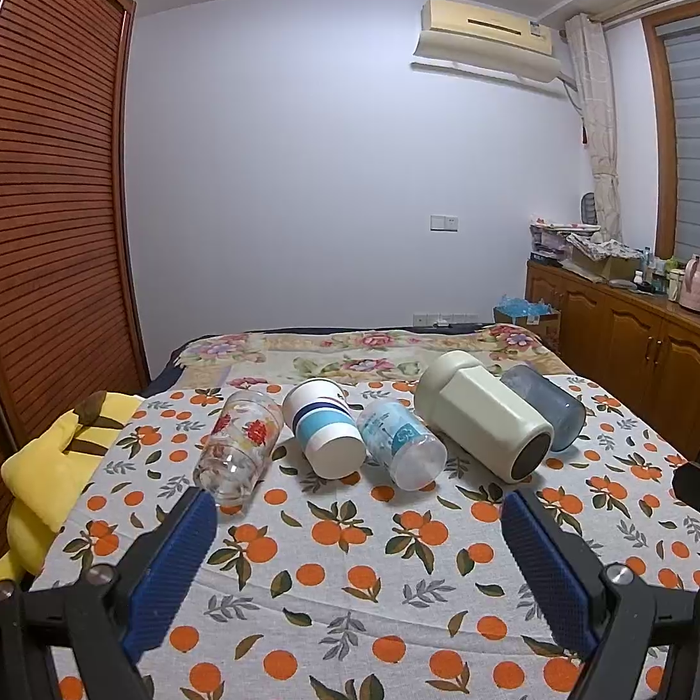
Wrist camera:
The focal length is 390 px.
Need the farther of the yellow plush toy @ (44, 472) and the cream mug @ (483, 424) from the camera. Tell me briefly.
the yellow plush toy

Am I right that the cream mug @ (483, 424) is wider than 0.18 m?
no

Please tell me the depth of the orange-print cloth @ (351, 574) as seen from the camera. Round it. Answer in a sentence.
It's 0.26 m away.

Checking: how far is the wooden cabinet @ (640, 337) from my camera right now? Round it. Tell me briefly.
Maybe 1.39 m.

